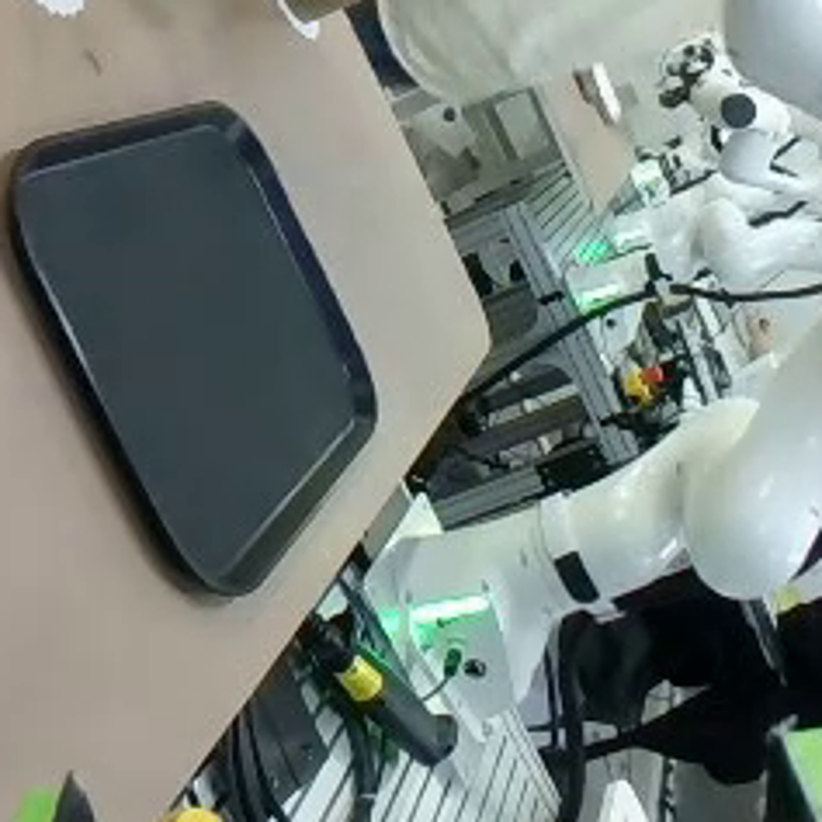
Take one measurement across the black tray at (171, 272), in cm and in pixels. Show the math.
Physical size ≈ 26.3 cm
Edges: (104, 130), (297, 533)
Size in the image = sqrt((297 - 104)^2 + (533 - 130)^2) = 447 px
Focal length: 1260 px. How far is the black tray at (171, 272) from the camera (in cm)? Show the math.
Distance from the camera = focal length * physical size / size in the image = 1260 * 26.3 / 447 = 74.1 cm
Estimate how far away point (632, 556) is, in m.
1.14
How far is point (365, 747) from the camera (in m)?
1.00
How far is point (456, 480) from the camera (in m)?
3.01
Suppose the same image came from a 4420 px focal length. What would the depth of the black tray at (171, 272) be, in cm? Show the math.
Distance from the camera = focal length * physical size / size in the image = 4420 * 26.3 / 447 = 260.1 cm
